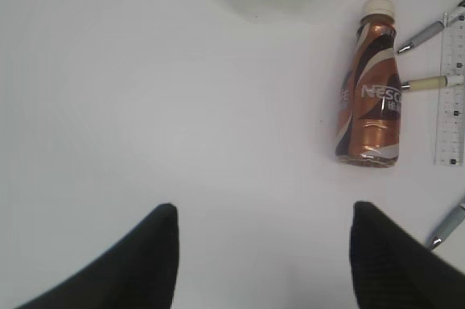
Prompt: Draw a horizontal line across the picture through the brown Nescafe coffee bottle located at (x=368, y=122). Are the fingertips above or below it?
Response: The fingertips appear below the brown Nescafe coffee bottle located at (x=368, y=122) in the picture.

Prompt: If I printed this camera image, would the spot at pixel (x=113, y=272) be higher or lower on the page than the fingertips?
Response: The spot at pixel (x=113, y=272) is lower in the camera image.

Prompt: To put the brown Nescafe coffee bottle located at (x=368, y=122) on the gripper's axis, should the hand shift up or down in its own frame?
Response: For pointing at the brown Nescafe coffee bottle located at (x=368, y=122), the required vertical shift in the gripper's own frame is down.

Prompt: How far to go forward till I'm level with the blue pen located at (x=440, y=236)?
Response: The blue pen located at (x=440, y=236): 22.0 cm.

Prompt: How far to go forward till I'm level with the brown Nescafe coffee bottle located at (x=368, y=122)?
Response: The brown Nescafe coffee bottle located at (x=368, y=122): 23.1 cm.

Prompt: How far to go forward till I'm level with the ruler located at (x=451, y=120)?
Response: The ruler located at (x=451, y=120): 28.4 cm.

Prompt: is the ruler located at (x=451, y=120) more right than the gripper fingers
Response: yes

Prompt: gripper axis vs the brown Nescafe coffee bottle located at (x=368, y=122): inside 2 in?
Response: no

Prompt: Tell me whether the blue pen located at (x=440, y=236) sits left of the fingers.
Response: no

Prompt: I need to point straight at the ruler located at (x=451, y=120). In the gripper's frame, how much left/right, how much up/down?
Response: The in-plane displacement from the gripper axis to the ruler located at (x=451, y=120) amounts to 19.4 cm right and 6.7 cm down.

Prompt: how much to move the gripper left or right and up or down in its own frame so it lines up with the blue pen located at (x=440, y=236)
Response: The sideways and vertical offset from the gripper's axis to the blue pen located at (x=440, y=236) is 17.1 cm right and 16.2 cm down.

